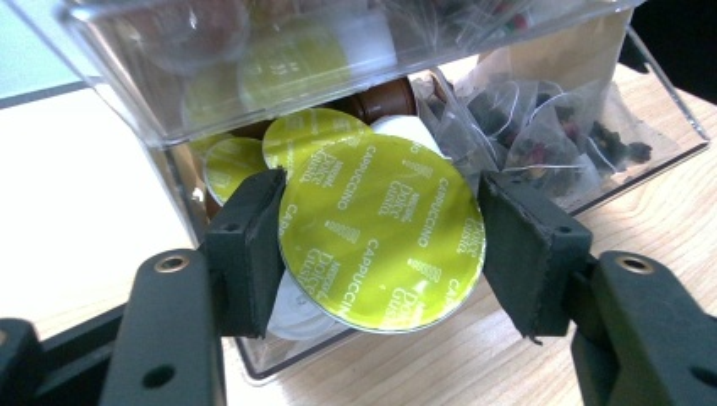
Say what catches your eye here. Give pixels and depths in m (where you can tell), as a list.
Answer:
- coffee capsule (384, 230): 0.081 m
- clear acrylic organiser (136, 76)
- pale wood-grain worktop (75, 193): 0.289 m

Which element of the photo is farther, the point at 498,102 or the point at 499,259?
the point at 498,102

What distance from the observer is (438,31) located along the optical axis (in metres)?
0.146

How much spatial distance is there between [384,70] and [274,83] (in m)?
0.045

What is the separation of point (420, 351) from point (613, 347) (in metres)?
0.152

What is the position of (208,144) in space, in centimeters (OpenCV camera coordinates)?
(-7.1, -2.8, 17.5)

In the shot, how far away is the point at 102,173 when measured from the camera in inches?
11.96

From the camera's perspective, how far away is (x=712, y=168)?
0.295m

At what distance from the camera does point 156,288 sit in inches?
2.46

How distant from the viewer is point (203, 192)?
160mm

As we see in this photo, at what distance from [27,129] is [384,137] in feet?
1.357

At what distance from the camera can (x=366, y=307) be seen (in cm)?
7.5

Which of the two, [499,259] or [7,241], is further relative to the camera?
[7,241]

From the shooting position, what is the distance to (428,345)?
0.205 m

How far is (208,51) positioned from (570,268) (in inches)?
4.35

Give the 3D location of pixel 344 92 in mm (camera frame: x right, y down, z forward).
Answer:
(-6, -44, 146)

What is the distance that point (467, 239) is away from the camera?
8.5 centimetres

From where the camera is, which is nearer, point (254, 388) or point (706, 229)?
point (254, 388)
